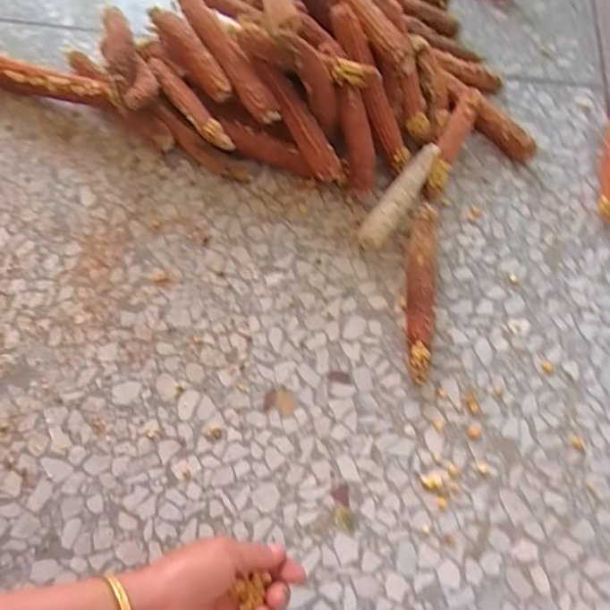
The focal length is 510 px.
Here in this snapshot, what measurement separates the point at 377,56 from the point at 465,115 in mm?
129

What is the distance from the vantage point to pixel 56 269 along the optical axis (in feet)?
1.820

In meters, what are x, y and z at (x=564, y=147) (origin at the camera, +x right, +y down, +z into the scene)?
(0.331, -0.201, 0.649)

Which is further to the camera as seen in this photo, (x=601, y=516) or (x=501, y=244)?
(x=501, y=244)

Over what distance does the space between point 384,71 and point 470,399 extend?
0.384 metres

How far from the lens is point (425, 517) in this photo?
0.459 metres

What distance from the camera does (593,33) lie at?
738 millimetres

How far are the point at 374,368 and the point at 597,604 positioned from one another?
27.6 cm

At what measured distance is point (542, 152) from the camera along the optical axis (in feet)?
2.092

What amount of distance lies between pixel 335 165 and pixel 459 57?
277mm

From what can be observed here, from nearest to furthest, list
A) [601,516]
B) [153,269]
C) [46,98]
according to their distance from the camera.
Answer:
1. [601,516]
2. [153,269]
3. [46,98]

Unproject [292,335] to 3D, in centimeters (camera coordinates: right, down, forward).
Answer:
(-1.3, 3.2, 52.7)

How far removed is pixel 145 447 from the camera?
0.479 meters

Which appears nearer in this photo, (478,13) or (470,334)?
(470,334)

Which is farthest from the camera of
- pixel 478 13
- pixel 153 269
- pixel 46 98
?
pixel 478 13

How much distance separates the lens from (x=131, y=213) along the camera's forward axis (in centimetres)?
59.1

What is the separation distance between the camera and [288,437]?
0.484 metres

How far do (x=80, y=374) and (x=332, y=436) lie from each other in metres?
0.257

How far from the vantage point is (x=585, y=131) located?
0.661 metres

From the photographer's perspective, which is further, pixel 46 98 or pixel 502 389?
pixel 46 98

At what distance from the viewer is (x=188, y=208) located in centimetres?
59.1

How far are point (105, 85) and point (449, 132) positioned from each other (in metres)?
0.418

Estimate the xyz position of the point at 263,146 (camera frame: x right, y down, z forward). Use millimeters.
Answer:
(-49, -186, 597)
